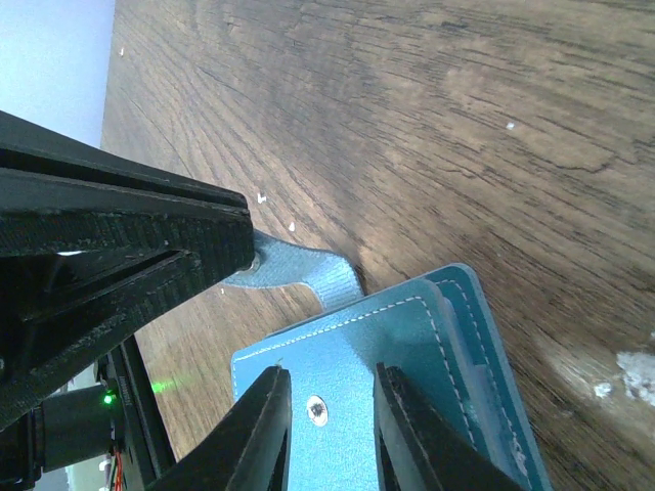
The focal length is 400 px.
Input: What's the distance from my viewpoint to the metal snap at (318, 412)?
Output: roughly 11.6 centimeters
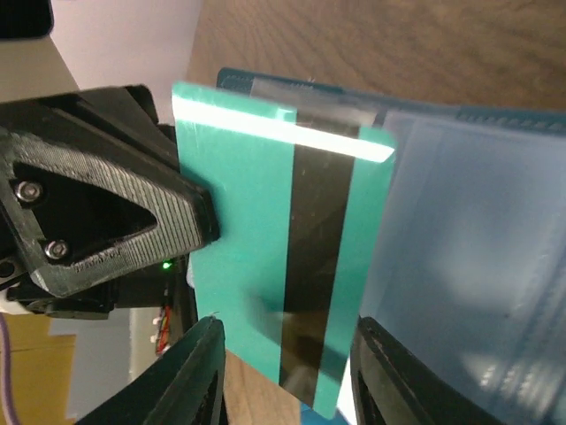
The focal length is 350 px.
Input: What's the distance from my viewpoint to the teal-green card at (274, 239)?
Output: roughly 8.3 centimeters
